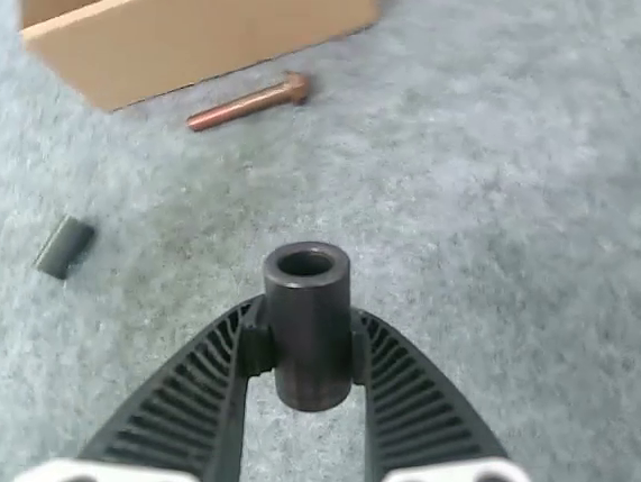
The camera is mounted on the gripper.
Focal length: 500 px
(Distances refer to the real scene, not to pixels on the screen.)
direct distance the point at 518,134–the point at 449,76 = 50 millimeters
the point at 342,473 distance to camera = 211 millimeters
the point at 449,76 camera depth = 265 millimeters
the point at 342,473 to the point at 531,212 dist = 140 millimeters
deeper of the point at 307,29 and the point at 518,134 = the point at 307,29
the point at 442,333 camera depth = 220 millimeters
